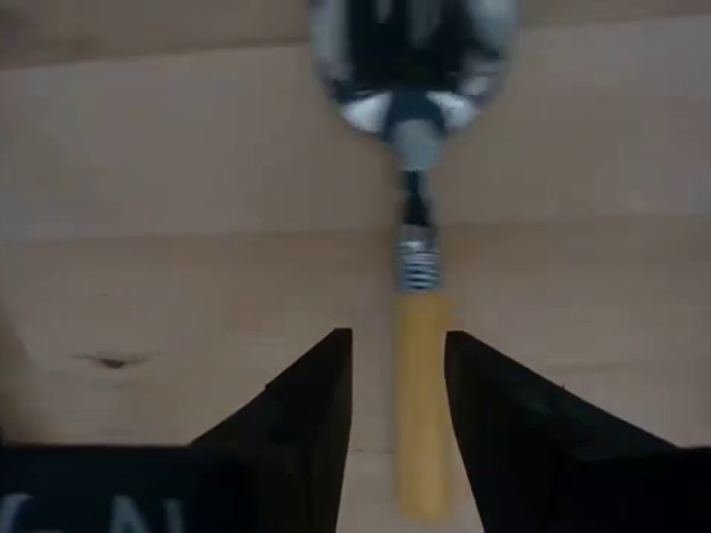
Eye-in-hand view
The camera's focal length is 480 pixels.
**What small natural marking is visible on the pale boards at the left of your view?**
Knot

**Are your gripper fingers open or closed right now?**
Open, with a gap between them

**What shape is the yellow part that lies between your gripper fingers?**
It is a long, straight, narrow bar.

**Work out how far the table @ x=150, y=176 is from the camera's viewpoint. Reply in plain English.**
It's roughly 5.6 inches from the lens.

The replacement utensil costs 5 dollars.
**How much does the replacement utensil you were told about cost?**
The replacement utensil costs 5 dollars.

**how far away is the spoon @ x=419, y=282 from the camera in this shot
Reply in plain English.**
Around 5.6 inches.

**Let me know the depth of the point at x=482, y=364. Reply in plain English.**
Close to 3.3 inches.

